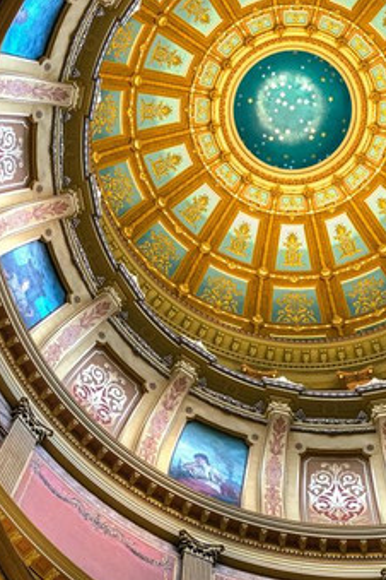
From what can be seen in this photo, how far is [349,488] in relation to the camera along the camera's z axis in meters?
18.5

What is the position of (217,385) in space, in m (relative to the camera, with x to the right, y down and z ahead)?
(0.64, 2.45, 20.50)

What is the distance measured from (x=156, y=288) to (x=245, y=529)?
9177 millimetres

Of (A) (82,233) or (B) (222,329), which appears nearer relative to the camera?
(A) (82,233)

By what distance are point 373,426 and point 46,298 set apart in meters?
8.59

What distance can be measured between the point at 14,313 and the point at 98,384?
364 centimetres

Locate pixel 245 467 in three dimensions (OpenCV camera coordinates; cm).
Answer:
(123, 418, 1877)

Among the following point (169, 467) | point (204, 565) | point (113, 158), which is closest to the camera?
point (204, 565)

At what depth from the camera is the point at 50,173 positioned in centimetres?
1875

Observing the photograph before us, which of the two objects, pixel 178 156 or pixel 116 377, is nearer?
pixel 116 377

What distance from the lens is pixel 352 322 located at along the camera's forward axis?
24.6 m

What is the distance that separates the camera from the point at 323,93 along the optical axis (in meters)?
26.2

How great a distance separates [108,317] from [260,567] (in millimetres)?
6995

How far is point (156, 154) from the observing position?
2520 centimetres

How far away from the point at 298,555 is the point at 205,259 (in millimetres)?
11863

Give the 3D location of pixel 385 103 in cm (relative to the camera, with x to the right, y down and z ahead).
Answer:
(621, -601, 2574)

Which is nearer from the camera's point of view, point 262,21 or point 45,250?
point 45,250

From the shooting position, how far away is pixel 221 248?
85.8 feet

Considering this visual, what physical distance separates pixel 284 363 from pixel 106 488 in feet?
31.0

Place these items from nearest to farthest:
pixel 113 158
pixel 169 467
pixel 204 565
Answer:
1. pixel 204 565
2. pixel 169 467
3. pixel 113 158

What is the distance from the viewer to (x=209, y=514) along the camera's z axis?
15847mm

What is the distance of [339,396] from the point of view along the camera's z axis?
20.6m

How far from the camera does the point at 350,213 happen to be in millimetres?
26493
